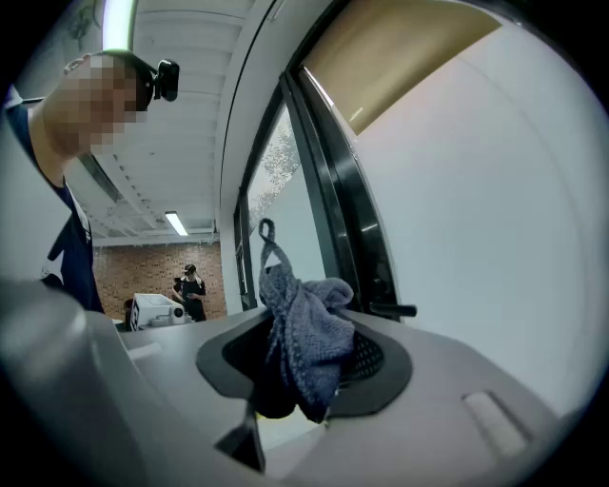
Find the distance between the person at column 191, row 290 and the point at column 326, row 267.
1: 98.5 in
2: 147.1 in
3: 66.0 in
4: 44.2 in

1

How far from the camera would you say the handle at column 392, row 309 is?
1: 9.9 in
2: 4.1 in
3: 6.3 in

1

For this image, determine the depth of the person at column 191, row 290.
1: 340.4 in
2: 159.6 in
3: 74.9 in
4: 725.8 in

3

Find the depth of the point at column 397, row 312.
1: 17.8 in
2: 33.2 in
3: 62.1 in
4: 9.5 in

4

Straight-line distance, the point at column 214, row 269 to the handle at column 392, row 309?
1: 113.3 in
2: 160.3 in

2

